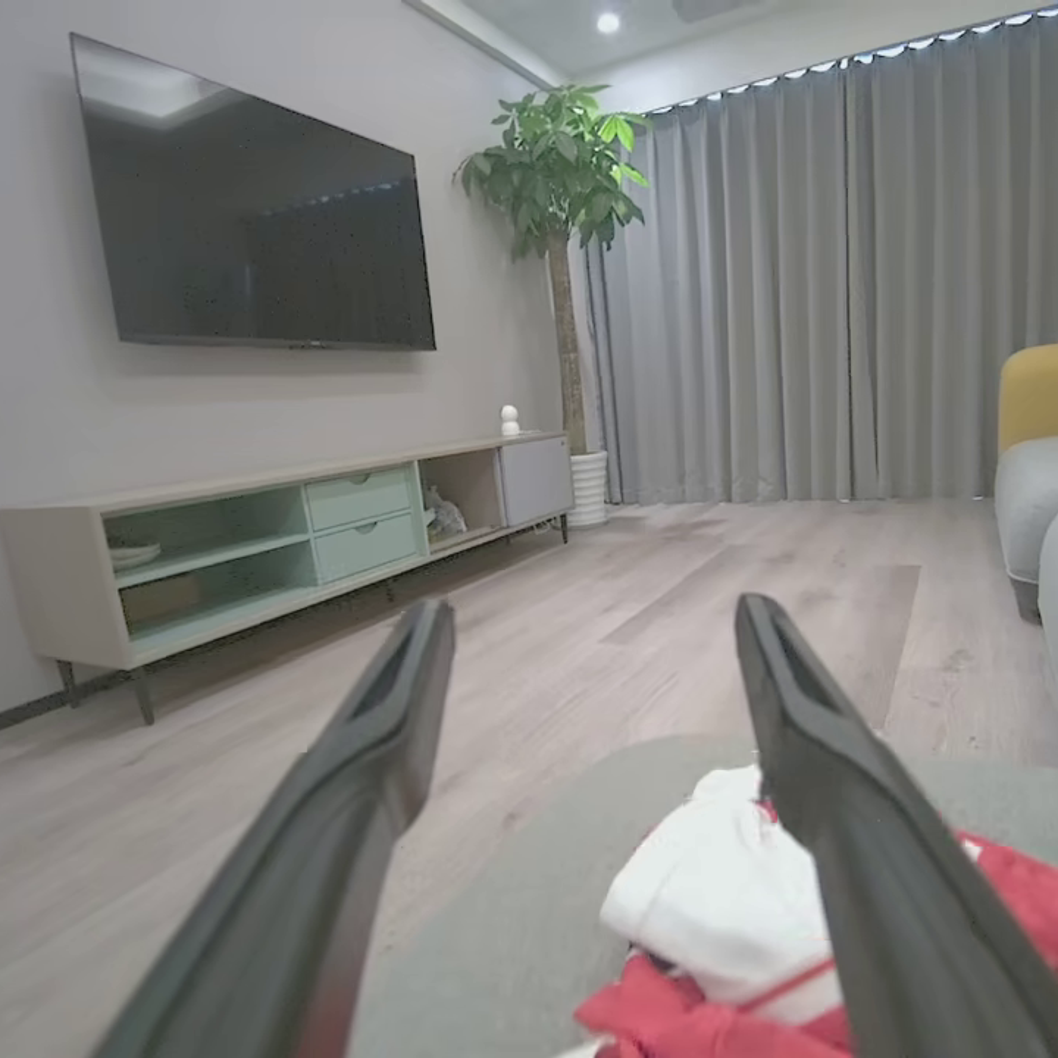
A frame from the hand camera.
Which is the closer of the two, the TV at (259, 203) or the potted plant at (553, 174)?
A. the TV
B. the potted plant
A
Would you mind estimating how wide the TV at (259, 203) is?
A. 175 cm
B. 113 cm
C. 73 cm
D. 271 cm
C
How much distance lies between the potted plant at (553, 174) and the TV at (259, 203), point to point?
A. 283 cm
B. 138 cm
B
